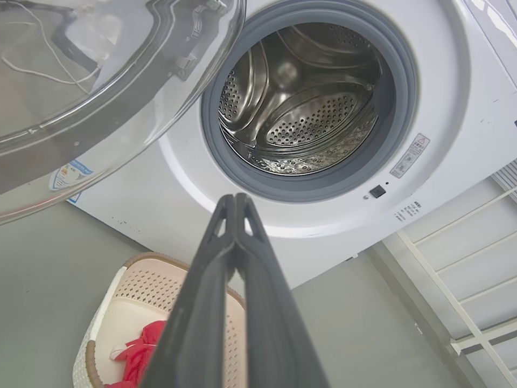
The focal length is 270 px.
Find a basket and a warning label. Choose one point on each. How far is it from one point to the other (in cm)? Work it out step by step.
Basket: pixel (142, 292), depth ≈ 54.8 cm
Warning label: pixel (417, 146), depth ≈ 44.4 cm
Gap across the image ≈ 57.8 cm
Depth gap = 54.8 − 44.4 = 10.4 cm
Straight-line distance = √(gap across the image² + depth gap²) = √(57.8² + 10.4²) = 58.7 cm
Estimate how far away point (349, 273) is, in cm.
131.8
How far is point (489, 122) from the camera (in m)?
0.39
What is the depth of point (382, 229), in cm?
53.1
